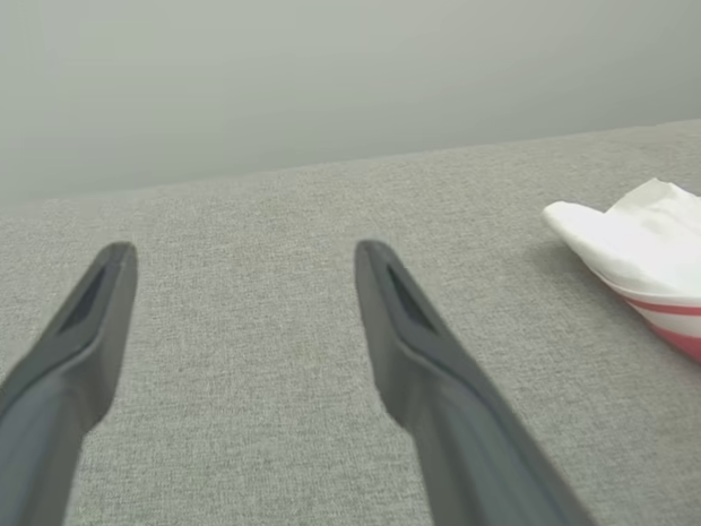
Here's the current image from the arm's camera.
Input: From this vantage point, how far off is the spot at (60,215)?
Output: 38.3 cm
Input: Who is nearer to the camera, the spot at (401,171) or the spot at (218,462)?
Output: The spot at (218,462)
Input: Do you think the spot at (242,460) or the spot at (54,145) is closer to the camera?
Output: The spot at (242,460)
Input: Depth to the spot at (74,264), please.
Output: 32.1 cm
Input: Estimate the camera's range to the spot at (645,397).
Output: 25.4 cm
